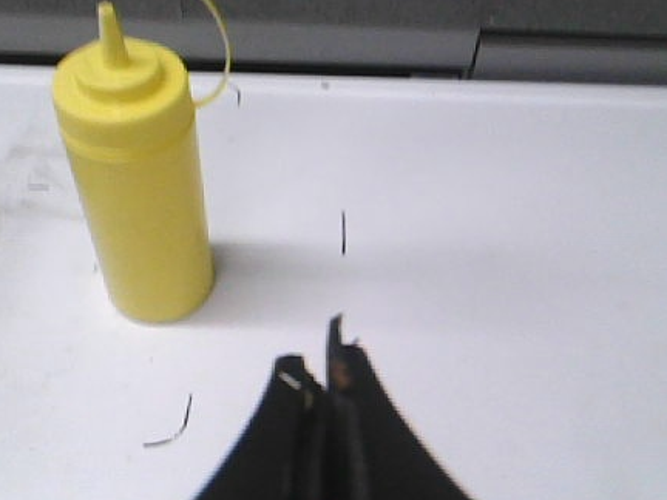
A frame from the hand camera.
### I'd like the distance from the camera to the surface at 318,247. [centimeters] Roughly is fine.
Depth: 49cm.

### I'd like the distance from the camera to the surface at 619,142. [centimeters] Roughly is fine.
Depth: 56cm.

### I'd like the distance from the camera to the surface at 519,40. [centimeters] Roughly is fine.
Depth: 59cm.

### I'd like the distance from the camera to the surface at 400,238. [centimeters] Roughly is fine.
Depth: 50cm.

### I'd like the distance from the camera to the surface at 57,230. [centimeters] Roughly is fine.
Depth: 49cm.

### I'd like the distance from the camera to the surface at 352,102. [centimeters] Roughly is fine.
Depth: 58cm.

